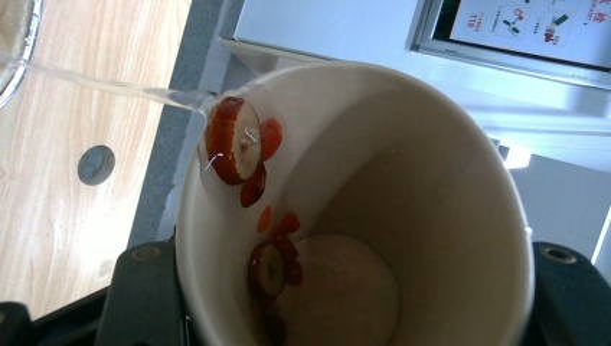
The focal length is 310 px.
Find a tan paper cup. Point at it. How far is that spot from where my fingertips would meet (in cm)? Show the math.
Where the fingertips would meet: pixel (329, 191), depth ~ 11.2 cm
Tan paper cup: pixel (386, 173), depth ~ 11.6 cm
Forward = object depth - fingertip depth = 11.6 - 11.2 = 0.4 cm
Right of the fingertips ~ 2.2 cm
Down from the fingertips ~ -0.6 cm
Straight-line distance = sqrt(forward**2 + right**2 + down**2) = sqrt(0.4**2 + 2.2**2 + (-0.6)**2) = 2.3 cm
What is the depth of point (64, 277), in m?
0.370
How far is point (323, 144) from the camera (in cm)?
11.2
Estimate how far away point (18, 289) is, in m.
0.322
